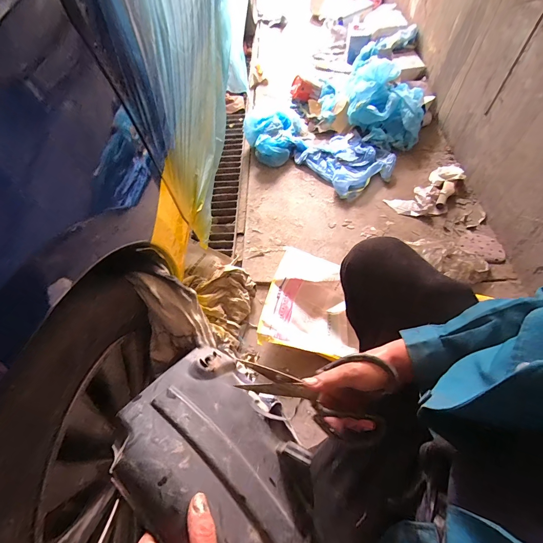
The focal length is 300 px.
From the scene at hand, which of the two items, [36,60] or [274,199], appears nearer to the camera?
[36,60]

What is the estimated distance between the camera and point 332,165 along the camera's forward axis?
131.5cm

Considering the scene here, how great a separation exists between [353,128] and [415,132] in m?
0.29

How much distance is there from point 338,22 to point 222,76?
1420 millimetres

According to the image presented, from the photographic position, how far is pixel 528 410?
214 millimetres

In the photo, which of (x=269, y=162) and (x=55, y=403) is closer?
(x=55, y=403)

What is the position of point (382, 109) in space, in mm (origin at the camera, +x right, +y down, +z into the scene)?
(480, -699, 1299)

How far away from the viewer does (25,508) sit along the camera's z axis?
0.914ft

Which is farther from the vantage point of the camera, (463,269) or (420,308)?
(463,269)

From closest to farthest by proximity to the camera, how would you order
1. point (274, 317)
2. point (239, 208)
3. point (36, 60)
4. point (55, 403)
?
1. point (55, 403)
2. point (36, 60)
3. point (274, 317)
4. point (239, 208)

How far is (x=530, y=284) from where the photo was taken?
2.999 ft

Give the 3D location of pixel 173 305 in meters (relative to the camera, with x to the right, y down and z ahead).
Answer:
(-0.169, 0.059, 0.518)

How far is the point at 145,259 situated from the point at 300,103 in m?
1.41

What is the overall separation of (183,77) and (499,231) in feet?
3.63

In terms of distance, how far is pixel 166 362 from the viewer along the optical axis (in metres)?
0.56

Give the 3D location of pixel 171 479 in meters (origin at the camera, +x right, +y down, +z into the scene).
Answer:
(-0.117, 0.243, 0.352)

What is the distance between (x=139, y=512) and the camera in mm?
349

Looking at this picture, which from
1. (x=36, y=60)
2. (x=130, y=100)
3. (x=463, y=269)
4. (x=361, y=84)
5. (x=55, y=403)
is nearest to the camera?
(x=55, y=403)

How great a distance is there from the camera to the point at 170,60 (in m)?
0.57

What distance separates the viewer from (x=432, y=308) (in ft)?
1.50

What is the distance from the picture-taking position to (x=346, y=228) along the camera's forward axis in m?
1.14

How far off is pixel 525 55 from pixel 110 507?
4.660 ft

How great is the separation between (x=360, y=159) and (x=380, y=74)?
1.276ft
